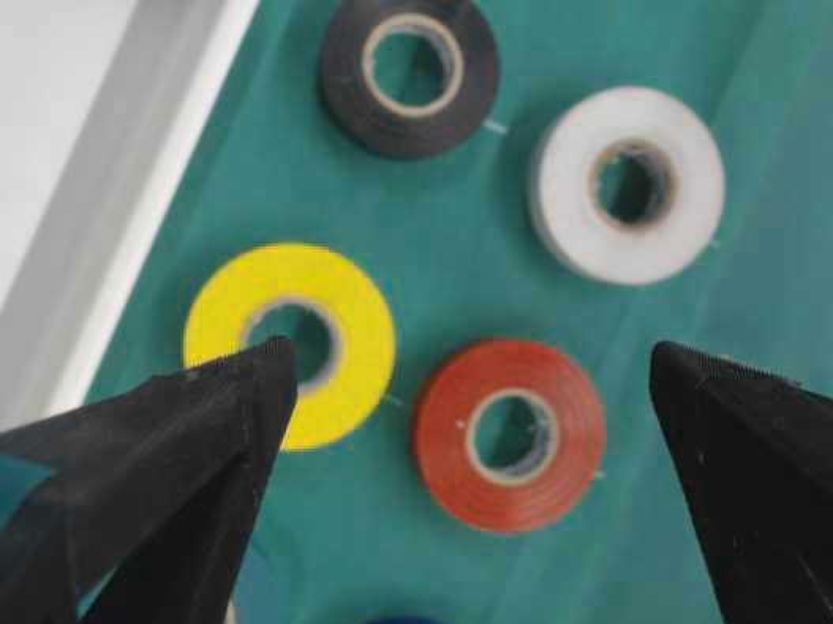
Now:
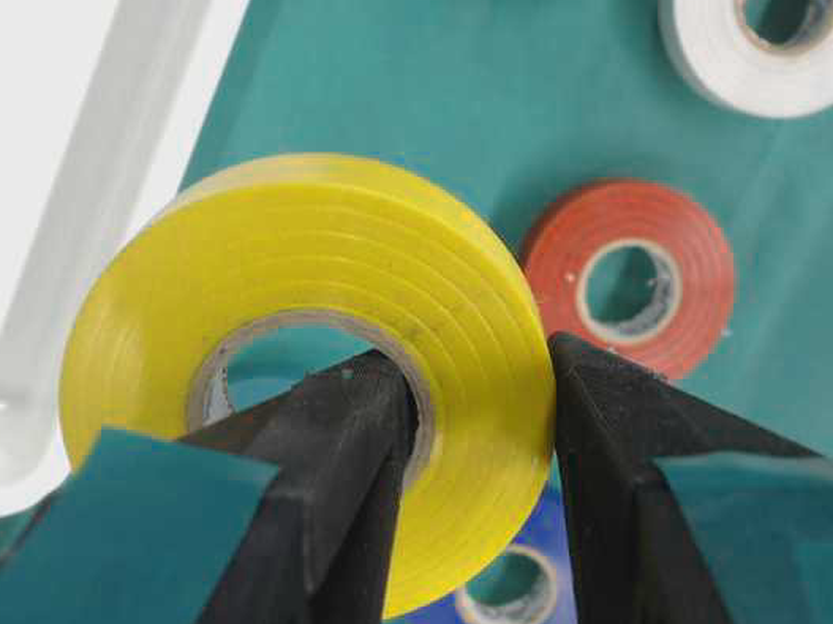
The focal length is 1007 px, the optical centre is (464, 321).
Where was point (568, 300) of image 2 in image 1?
[458, 445]
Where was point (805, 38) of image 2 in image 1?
[650, 218]
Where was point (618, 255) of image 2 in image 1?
[502, 404]
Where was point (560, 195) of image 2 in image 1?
[449, 353]
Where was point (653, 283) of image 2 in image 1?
[534, 429]
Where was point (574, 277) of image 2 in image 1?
[463, 423]
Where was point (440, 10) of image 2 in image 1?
[341, 195]
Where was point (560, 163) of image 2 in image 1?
[448, 326]
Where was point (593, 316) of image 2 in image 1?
[481, 460]
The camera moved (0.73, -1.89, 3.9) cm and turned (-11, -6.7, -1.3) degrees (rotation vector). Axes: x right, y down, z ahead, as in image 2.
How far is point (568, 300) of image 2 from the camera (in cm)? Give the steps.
Same point in image 1: (458, 445)
Lens distortion: small
With the camera's turn undone = (458, 445) rotated by (11, 6.7, 1.3) degrees = (576, 252)
Disparity in y = 252 - 300 = -48 px
Pixels from centre = 252 - 321 = -69 px
Depth = (focal length * move down - pixels from centre * move ahead) / disparity = (1007 * (-1.89) - (-69) * 3.9) / (-48) = (-1903.23 - (-269.1)) / (-48) = -1634.13 / (-48) = 34.0 cm
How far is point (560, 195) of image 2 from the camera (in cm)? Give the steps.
Same point in image 1: (449, 353)
Lens distortion: small
With the camera's turn undone = (449, 353) rotated by (11, 6.7, 1.3) degrees = (570, 159)
Disparity in y = 159 - 195 = -36 px
Pixels from centre = 159 - 321 = -162 px
Depth = (focal length * move down - pixels from centre * move ahead) / disparity = (1007 * (-1.89) - (-162) * 3.9) / (-36) = (-1903.23 - (-631.8)) / (-36) = -1271.43 / (-36) = 35.3 cm
